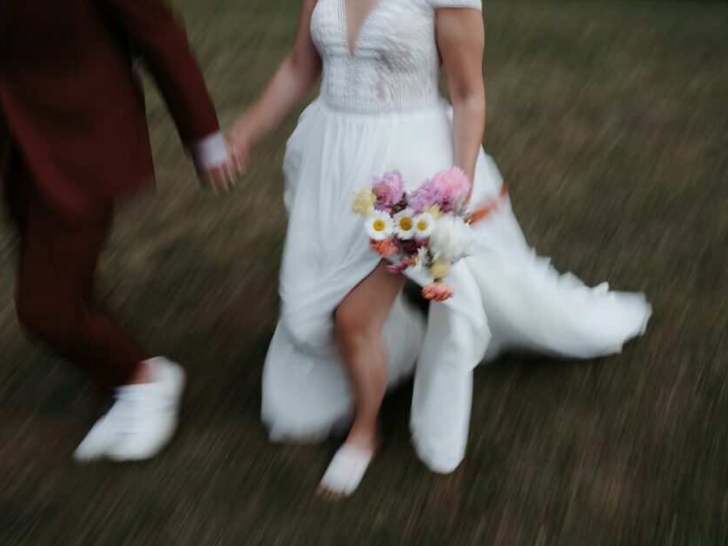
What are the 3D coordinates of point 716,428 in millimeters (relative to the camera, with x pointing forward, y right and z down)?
(2658, 1197, 528)

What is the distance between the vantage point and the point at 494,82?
5505 millimetres

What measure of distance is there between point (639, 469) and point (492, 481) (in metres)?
0.48

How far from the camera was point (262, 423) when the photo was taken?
2734mm

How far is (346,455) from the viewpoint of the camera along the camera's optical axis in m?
2.51

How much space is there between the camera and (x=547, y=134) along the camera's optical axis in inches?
187

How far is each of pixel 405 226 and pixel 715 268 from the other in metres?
2.04

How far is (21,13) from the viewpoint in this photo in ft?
6.29

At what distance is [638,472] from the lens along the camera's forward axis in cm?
251

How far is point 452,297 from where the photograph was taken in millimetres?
2319

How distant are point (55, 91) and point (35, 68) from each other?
0.24 feet

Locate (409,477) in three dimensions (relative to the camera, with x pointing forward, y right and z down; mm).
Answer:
(2521, 145, 660)

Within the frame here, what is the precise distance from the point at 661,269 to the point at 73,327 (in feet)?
8.14

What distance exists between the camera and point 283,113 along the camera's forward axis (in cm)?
257

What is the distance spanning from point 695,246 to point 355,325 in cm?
206

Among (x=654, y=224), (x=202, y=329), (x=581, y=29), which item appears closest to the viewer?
(x=202, y=329)

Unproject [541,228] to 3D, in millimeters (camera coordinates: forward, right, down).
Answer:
(3821, 868, -217)

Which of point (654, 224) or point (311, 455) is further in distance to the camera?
point (654, 224)

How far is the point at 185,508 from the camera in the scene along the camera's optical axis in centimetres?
243

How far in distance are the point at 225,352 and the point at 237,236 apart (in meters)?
0.89

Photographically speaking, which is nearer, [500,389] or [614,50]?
[500,389]

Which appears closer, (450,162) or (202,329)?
(450,162)

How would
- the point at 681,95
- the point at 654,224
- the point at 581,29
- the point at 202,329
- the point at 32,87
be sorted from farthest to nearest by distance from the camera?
the point at 581,29, the point at 681,95, the point at 654,224, the point at 202,329, the point at 32,87
